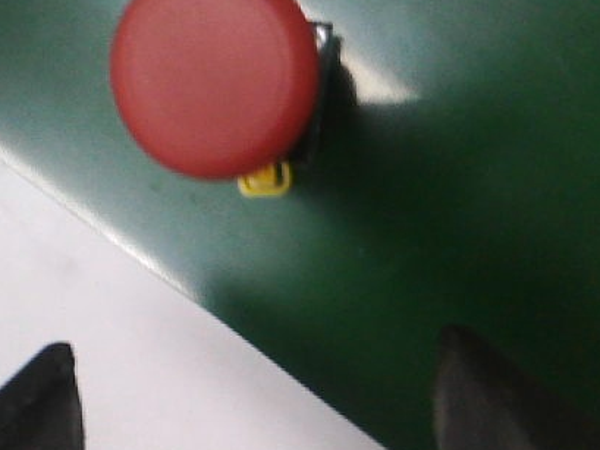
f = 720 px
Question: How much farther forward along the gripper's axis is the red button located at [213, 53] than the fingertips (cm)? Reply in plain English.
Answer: Measured along the approach axis, the fingertips are short of the red button located at [213, 53] by 1.3 centimetres.

